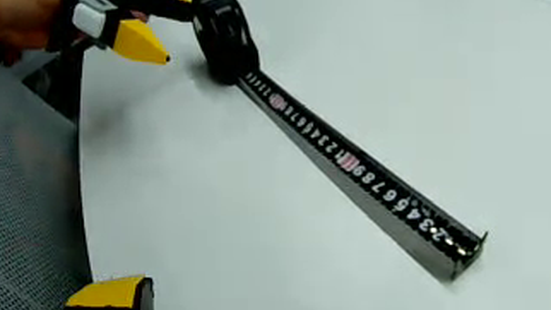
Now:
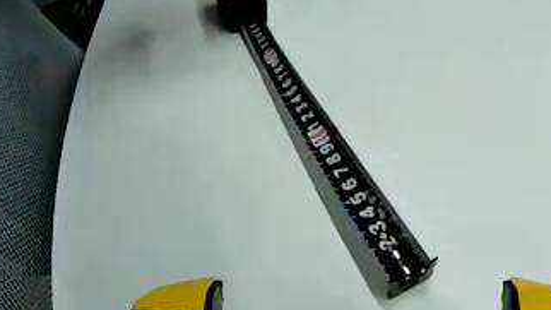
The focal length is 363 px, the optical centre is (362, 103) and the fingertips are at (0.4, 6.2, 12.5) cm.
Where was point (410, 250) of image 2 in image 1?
[460, 234]
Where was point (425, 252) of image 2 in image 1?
[473, 233]
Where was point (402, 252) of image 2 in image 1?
[454, 238]
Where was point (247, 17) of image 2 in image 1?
[241, 69]
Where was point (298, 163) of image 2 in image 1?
[335, 189]
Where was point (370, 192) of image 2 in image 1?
[411, 197]
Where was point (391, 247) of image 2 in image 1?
[442, 237]
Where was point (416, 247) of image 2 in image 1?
[465, 230]
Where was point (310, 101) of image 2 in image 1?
[330, 133]
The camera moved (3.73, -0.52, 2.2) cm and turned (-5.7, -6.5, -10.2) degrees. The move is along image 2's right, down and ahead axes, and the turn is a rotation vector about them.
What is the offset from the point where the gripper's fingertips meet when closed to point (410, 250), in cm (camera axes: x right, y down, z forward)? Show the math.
Same point in image 1: (460, 234)
Lens distortion: large, but it mostly cancels out here
Without the rotation = (460, 234) rotated by (5.7, 6.5, 10.2) degrees = (479, 217)
Shift in x = 479 - 410 = 69 px
Pixels from centre = 479 - 362 = 117 px
Depth = (focal length · move right - pixels from centre · move ahead) / shift = (363 · 3.73 - 117 · 2.2) / 69 = (1353.99 - 257.4) / 69 = 1096.59 / 69 = 15.9 cm
Right of the camera ≈ 2.2 cm
Down from the camera ≈ 6.8 cm
Offset = (right, down, depth) - fingertips = (2.2, 6.8, 15.9) - (0.4, 6.2, 12.5) = (1.8, 0.6, 3.4) cm
Between the fingers? no
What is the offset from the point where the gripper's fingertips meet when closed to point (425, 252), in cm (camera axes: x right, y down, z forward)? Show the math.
Same point in image 1: (473, 233)
Lens distortion: large, but it mostly cancels out here
Without the rotation = (473, 233) rotated by (5.7, 6.5, 10.2) degrees = (493, 219)
Shift in x = 493 - 425 = 68 px
Pixels from centre = 493 - 362 = 131 px
Depth = (focal length · move right - pixels from centre · move ahead) / shift = (363 · 3.73 - 131 · 2.2) / 68 = (1353.99 - 288.2) / 68 = 1065.79 / 68 = 15.7 cm
Right of the camera ≈ 2.9 cm
Down from the camera ≈ 6.9 cm
Offset = (right, down, depth) - fingertips = (2.9, 6.9, 15.7) - (0.4, 6.2, 12.5) = (2.5, 0.7, 3.2) cm
Between the fingers? no
